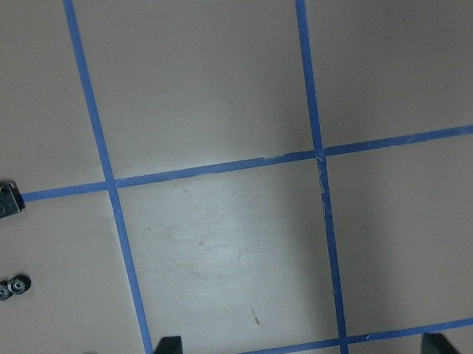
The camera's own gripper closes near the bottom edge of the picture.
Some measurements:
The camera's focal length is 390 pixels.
How far would my fingertips travel in a straight line to get to the small black bearing gear at pixel (18, 285) in cm? Answer: Approximately 43.3 cm.
